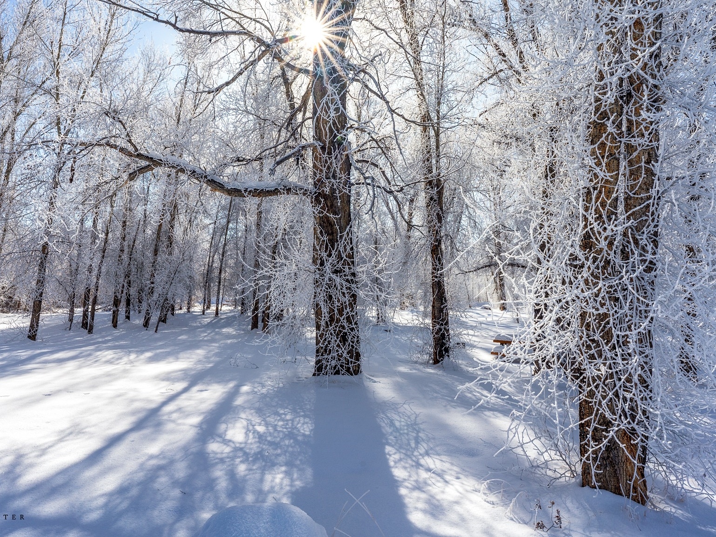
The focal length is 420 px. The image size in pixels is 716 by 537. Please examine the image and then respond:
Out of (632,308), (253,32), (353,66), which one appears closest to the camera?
(632,308)

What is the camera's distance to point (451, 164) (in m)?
8.53

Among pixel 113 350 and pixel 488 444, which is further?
pixel 113 350

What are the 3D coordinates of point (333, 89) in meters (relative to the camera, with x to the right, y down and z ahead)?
(-0.31, -2.24, 5.24)

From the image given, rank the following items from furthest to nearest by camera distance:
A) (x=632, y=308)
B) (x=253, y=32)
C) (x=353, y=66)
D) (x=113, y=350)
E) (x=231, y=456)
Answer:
(x=113, y=350), (x=253, y=32), (x=353, y=66), (x=231, y=456), (x=632, y=308)

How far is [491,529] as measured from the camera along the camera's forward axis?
247 centimetres

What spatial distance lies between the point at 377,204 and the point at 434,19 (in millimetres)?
3441

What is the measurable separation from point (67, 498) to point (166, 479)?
0.57 metres

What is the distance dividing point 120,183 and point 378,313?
14.1ft

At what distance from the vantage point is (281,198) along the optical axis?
7.26 m

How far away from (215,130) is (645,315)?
5.95 metres

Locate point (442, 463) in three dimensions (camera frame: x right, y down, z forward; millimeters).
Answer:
(691, 1593, 3413)

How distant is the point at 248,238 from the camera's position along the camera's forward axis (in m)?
18.9

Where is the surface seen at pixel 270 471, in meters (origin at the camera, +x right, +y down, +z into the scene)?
(-0.66, 1.53, 3.16)

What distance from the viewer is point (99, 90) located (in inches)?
230

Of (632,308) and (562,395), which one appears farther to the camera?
(562,395)

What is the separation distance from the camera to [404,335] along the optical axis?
1307cm

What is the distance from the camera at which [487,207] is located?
497 centimetres

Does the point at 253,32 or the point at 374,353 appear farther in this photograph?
the point at 374,353

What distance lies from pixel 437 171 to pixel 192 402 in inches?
219

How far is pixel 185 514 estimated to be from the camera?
2.49 metres

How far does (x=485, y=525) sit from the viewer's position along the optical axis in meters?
2.52

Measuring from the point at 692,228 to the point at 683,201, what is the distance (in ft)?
0.62
